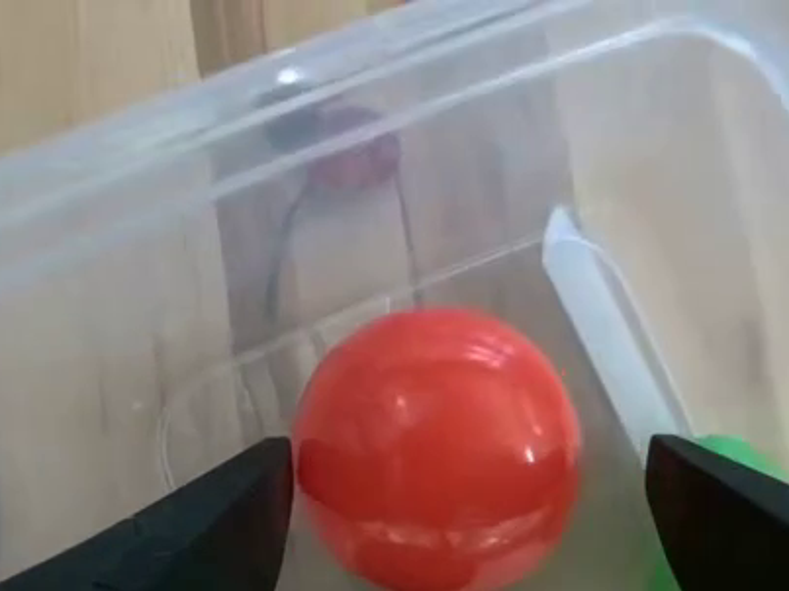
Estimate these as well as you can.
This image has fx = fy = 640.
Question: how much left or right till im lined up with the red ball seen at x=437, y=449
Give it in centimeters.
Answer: 0.6 centimetres left.

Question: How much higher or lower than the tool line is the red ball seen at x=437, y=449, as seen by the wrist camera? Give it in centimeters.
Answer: 0.5 centimetres up.

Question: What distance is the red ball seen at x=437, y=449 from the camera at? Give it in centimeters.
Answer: 10.4 centimetres.

